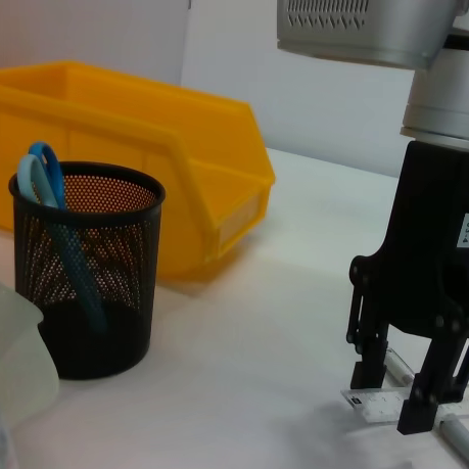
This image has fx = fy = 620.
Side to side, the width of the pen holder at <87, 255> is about 7.5 cm.
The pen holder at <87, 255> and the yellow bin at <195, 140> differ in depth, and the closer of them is the pen holder.
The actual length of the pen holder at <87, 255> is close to 12.9 cm.
